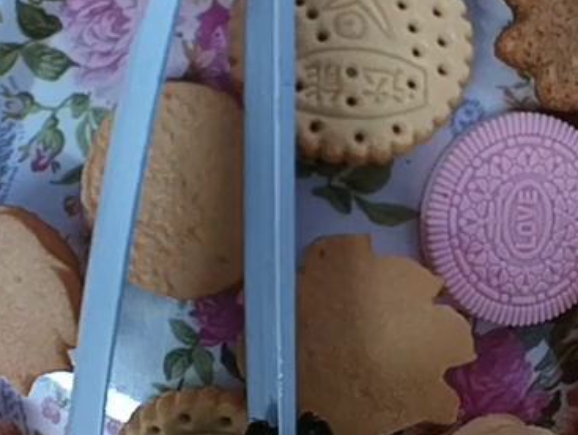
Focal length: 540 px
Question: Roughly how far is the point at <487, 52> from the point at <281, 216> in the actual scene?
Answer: Approximately 6.1cm.

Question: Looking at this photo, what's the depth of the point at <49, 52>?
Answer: Approximately 11.0cm.

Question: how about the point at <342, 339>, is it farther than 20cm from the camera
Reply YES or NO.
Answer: NO.

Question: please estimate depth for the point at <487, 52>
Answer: Approximately 10.5cm.

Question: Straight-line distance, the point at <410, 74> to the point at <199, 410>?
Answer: Approximately 7.8cm.

